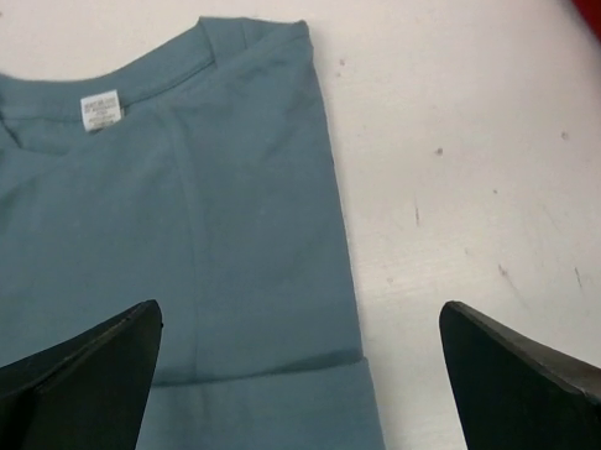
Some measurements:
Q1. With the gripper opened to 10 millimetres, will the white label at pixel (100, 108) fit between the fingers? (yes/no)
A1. no

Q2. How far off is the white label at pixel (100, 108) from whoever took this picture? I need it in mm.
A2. 310 millimetres

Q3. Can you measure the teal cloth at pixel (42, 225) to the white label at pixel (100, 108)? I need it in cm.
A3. 8 centimetres

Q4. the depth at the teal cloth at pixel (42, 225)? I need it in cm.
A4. 30 centimetres

